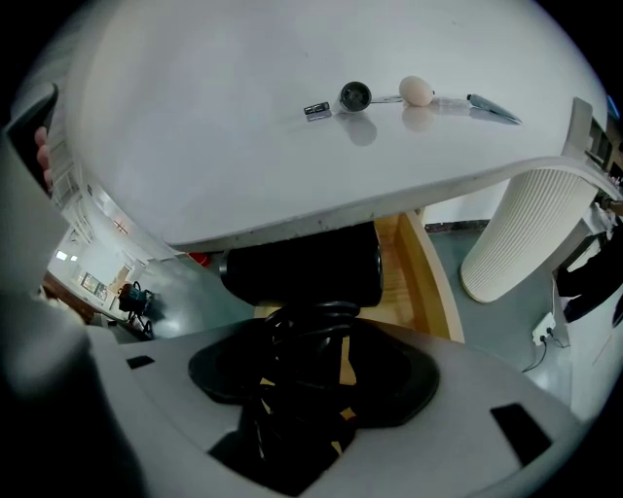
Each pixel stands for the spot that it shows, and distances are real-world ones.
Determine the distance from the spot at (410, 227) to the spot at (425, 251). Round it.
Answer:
My estimate is 4 cm.
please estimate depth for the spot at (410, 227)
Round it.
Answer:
Looks like 17 cm.
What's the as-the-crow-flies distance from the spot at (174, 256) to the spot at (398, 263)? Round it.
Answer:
I get 268 cm.
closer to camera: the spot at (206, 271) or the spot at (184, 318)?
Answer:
Closer: the spot at (184, 318)
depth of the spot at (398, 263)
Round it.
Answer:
Estimated at 23 cm.
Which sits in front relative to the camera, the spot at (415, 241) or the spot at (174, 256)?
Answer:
The spot at (415, 241) is nearer.
